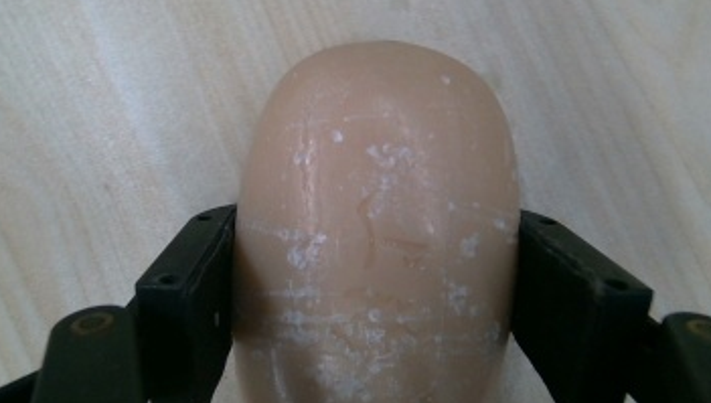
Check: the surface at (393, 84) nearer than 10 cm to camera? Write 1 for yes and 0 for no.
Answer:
1
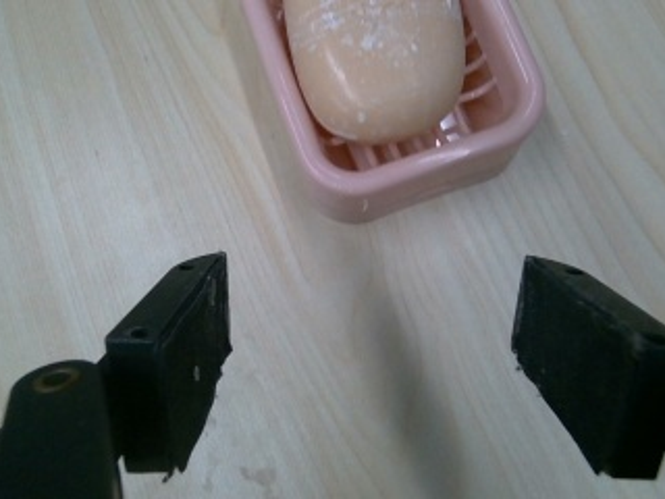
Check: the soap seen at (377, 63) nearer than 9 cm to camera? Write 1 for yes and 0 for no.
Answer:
0
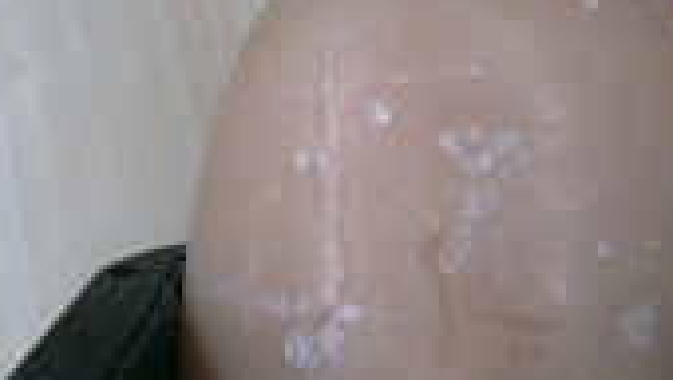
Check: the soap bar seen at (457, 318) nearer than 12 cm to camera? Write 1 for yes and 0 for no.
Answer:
1
